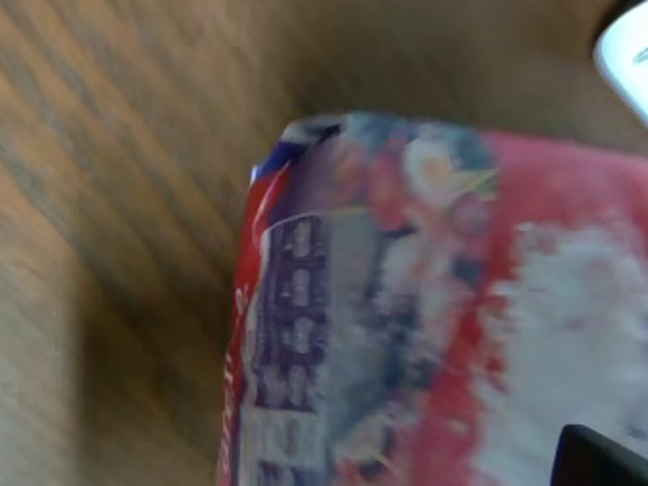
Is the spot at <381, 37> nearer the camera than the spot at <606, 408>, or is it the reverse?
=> The spot at <606, 408>
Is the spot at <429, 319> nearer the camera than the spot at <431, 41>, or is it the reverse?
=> The spot at <429, 319>
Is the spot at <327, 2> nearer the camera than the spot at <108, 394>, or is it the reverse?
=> The spot at <108, 394>
